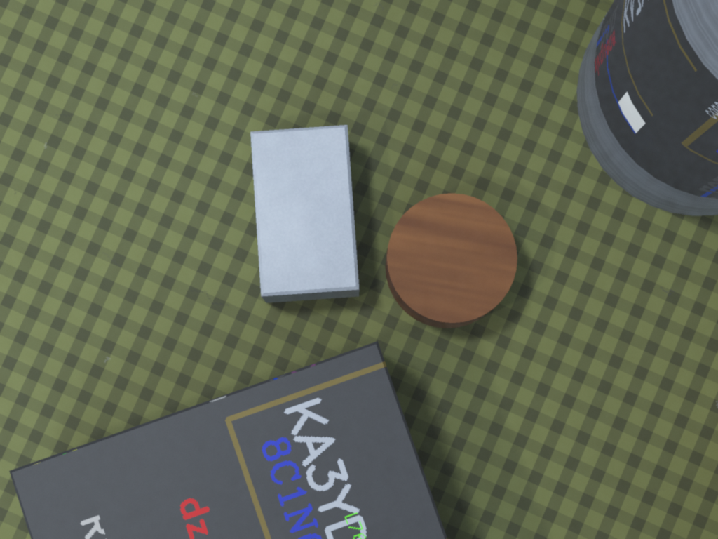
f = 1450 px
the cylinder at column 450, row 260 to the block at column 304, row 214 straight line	2.1 inches
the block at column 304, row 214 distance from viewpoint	19.5 inches
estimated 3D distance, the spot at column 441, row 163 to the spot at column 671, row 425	4.9 inches
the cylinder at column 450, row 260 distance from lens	19.5 inches
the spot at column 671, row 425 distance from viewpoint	20.4 inches
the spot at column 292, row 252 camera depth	19.4 inches
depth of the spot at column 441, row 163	20.8 inches
